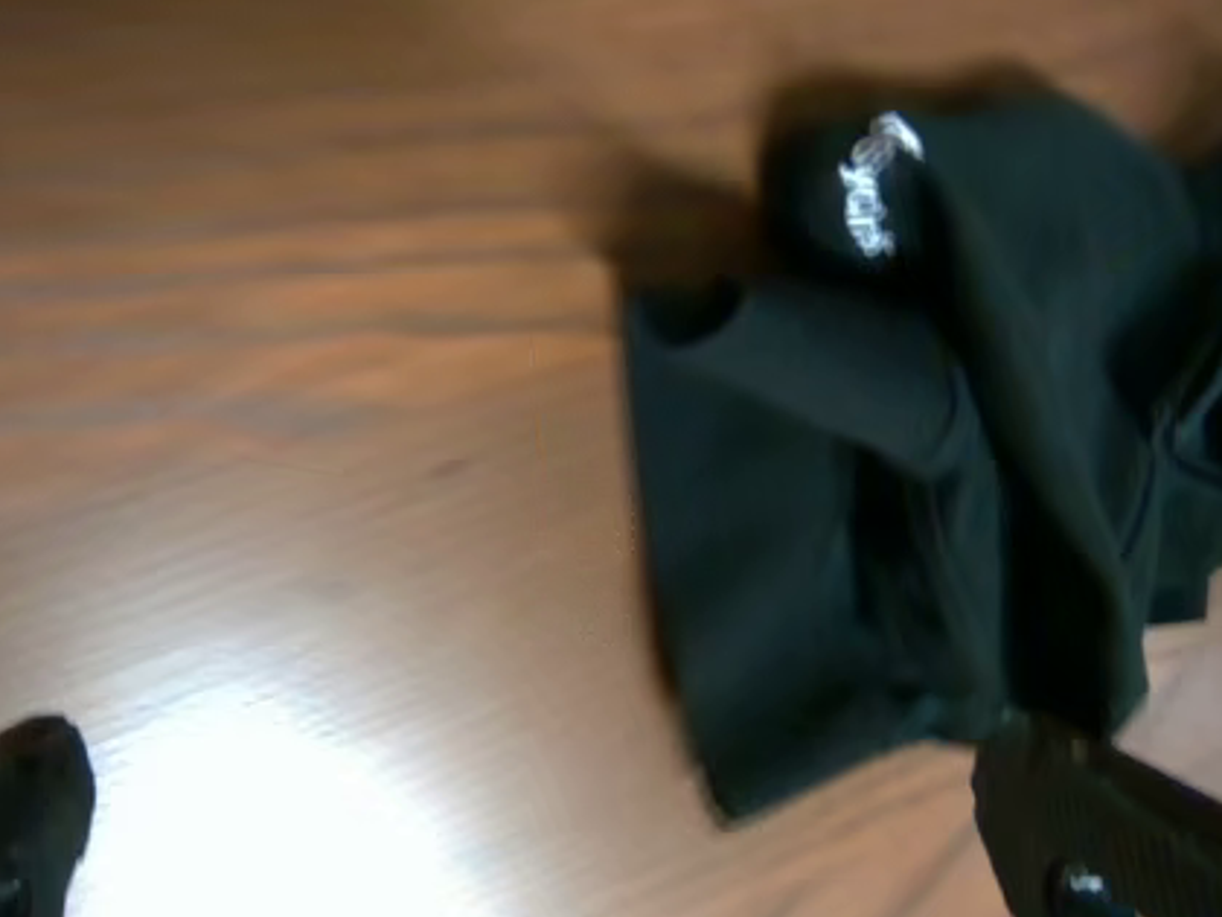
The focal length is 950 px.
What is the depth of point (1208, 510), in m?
0.326
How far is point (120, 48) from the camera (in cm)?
19.0
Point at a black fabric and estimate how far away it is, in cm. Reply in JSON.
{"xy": [952, 493], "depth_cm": 26.2}
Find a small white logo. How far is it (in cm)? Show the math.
Pixel: (888, 138)
Opposite edges: (858, 242), (893, 115)
Span in pixels = sqrt((893 - 858)^2 + (242 - 115)^2) = 132 px
True span: about 3.3 cm
Depth = focal length * true span / span in pixels = 950 * 3.3 / 132 = 23.8 cm
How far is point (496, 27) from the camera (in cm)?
22.2
